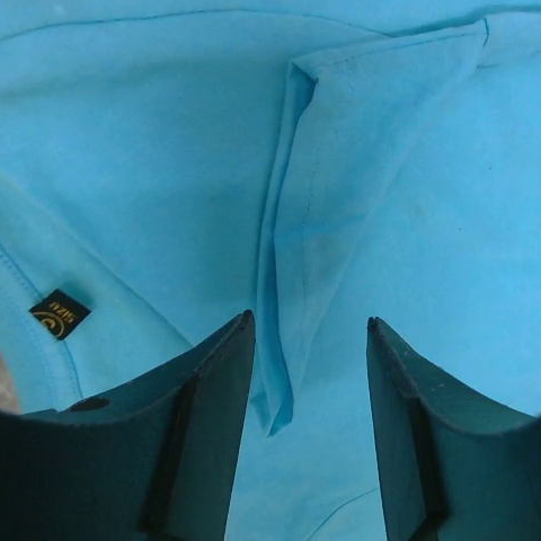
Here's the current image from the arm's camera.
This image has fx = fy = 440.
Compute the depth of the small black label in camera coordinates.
6.4 inches
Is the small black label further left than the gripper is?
yes
